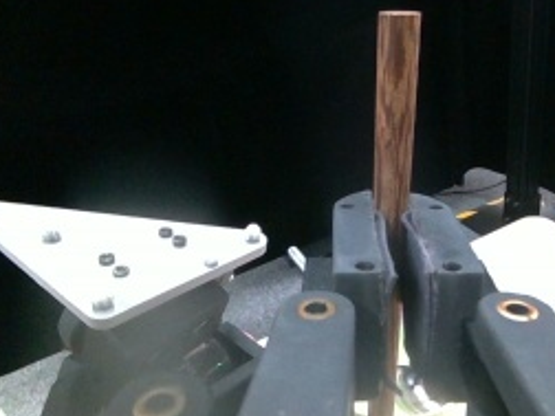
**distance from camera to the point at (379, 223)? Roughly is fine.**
About 9 cm.

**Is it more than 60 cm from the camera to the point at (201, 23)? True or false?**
True

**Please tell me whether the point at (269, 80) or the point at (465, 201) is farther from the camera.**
That would be the point at (465, 201).

